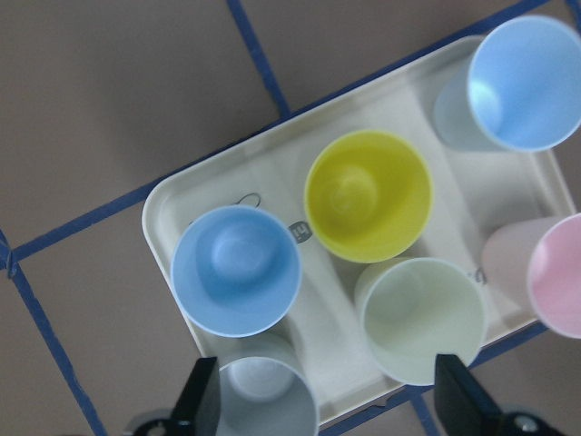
(1) In this picture, how far from the camera is the spot at (162, 264)? I need it in m. Tell me briefly.
Solution: Roughly 0.314m from the viewpoint.
(2) Give me the depth of the spot at (371, 322). I need it in m. Tell me briefly.
Solution: The spot at (371, 322) sits about 0.312m away.
(3) Could you work out the distance between the spot at (162, 264) and the spot at (493, 410)? I need it in m. Tell me briefly.
Solution: Roughly 0.252m in a straight line.
(4) depth of the spot at (493, 410)
I need it in m. Tell me briefly.
Solution: Looks like 0.112m.
(5) Tell me how far it is between the spot at (310, 54) and the spot at (91, 252). I need it in m. Tell me briefly.
Solution: I'd say 0.227m.
